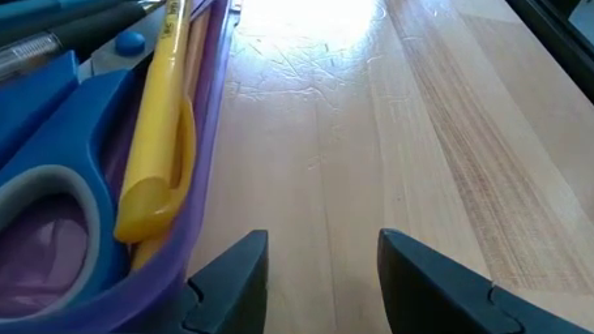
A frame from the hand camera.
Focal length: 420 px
Can you tell how far the surface at (218,317) is from the camera (cm)?
=> about 6.1 cm
I'd like to know the distance between the surface at (218,317) and the surface at (374,225). I need it in cm.
=> about 10.8 cm
So how far away from us is the surface at (216,266) in this picture (cm)?
=> about 7.9 cm
I need the actual distance from the surface at (276,244) to the surface at (479,309), not the on-screen one. I need it in cm.
=> about 8.5 cm
The surface at (276,244) vs the surface at (400,255): is the first one nearer the camera?
=> no
Can you estimate how far the surface at (400,255) is from the surface at (235,326) (cm)?
=> about 3.9 cm
